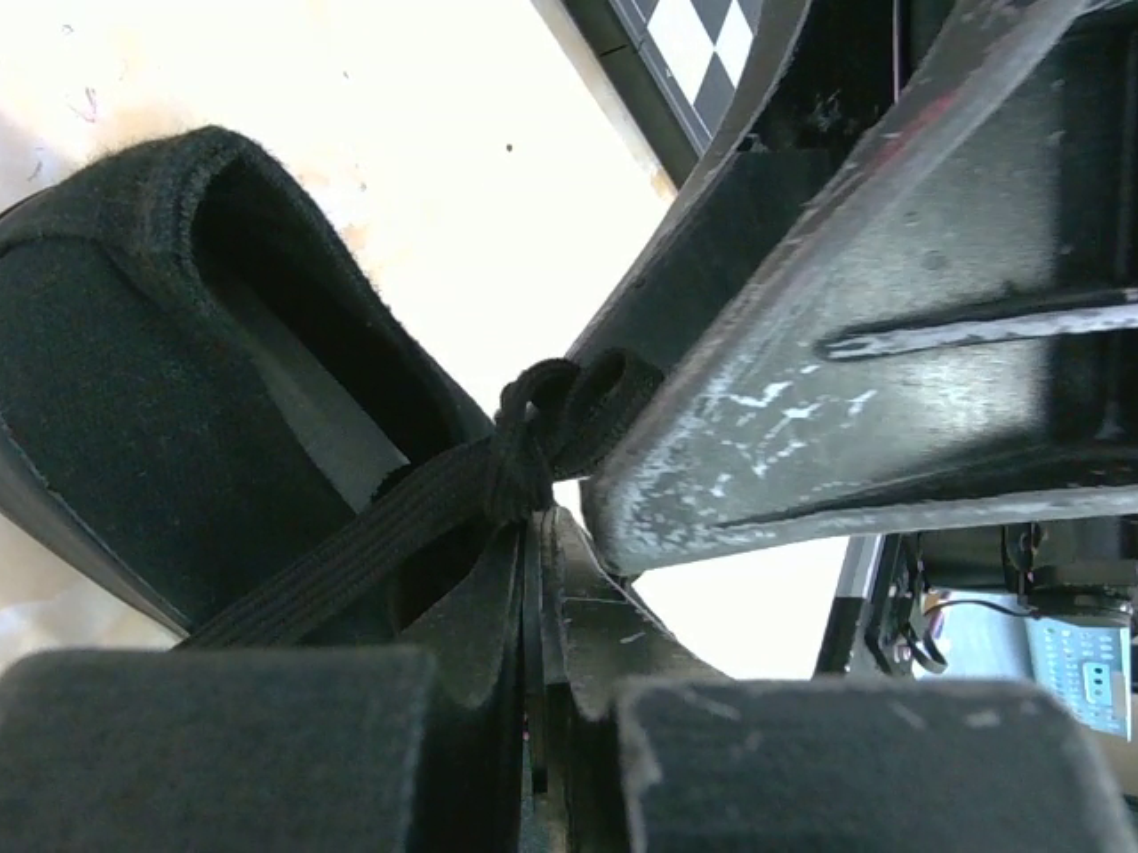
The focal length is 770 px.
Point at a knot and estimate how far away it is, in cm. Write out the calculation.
Location: (571, 407)
Edges: (486, 492), (626, 352)
Size in the image = √((626 - 486)² + (492 - 352)²) = 198 px
Actual size ≈ 3.2 cm
Distance from the camera = focal length · actual size / size in the image = 770 · 3.2 / 198 = 12.4 cm
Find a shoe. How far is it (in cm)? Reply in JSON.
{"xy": [184, 391], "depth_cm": 11.0}
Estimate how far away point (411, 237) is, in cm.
21.4
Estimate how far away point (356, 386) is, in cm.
14.3
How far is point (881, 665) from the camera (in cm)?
48.7
